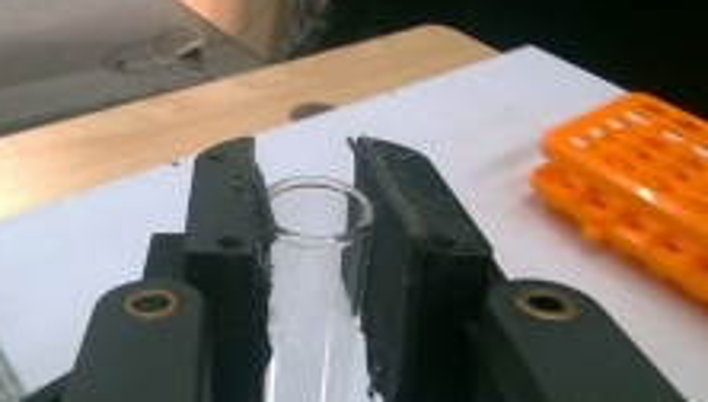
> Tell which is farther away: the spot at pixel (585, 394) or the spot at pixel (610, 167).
The spot at pixel (610, 167).
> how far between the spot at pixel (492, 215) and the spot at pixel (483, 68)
8.4in.
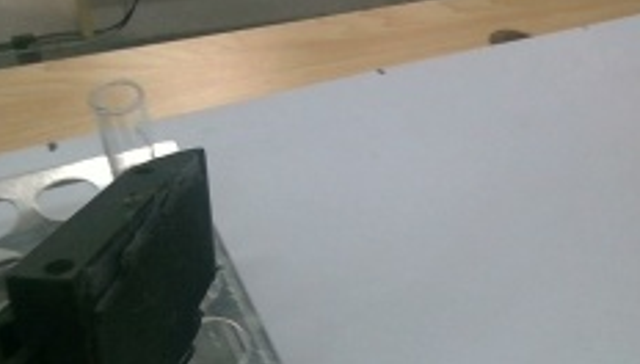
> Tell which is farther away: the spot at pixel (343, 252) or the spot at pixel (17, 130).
The spot at pixel (17, 130).
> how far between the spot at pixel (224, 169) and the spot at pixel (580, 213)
7.7in.
